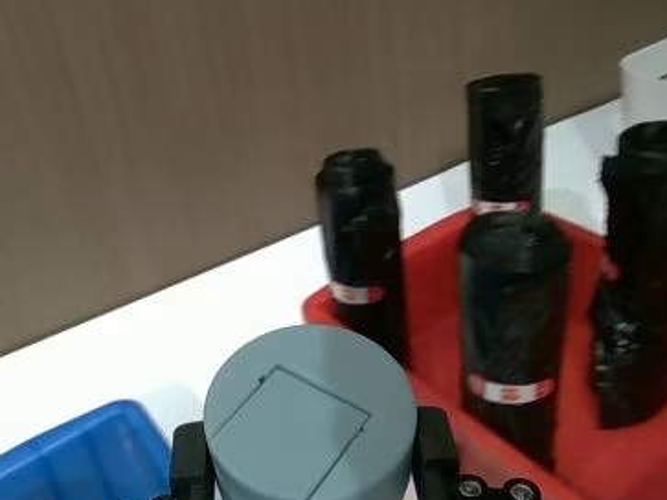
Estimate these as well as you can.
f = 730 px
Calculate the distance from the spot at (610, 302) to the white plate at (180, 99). I can't spot any white plate.
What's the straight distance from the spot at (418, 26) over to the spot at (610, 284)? Around 30.2 centimeters.
